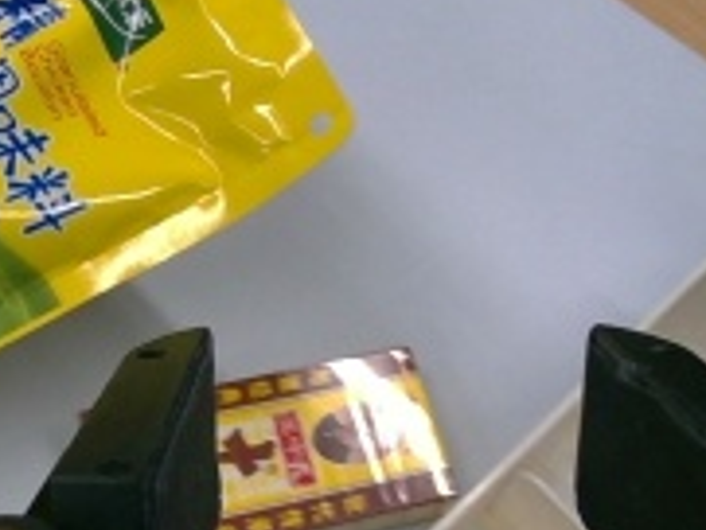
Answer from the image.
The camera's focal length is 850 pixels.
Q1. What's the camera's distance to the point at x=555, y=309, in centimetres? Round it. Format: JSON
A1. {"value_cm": 35}

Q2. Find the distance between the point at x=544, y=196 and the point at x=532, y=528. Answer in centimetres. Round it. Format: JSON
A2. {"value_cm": 15}

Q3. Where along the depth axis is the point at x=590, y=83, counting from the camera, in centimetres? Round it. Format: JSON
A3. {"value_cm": 42}

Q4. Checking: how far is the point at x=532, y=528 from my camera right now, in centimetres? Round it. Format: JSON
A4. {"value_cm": 29}

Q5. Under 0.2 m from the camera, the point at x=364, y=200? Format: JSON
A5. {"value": false}

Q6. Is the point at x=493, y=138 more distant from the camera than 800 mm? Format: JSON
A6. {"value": false}

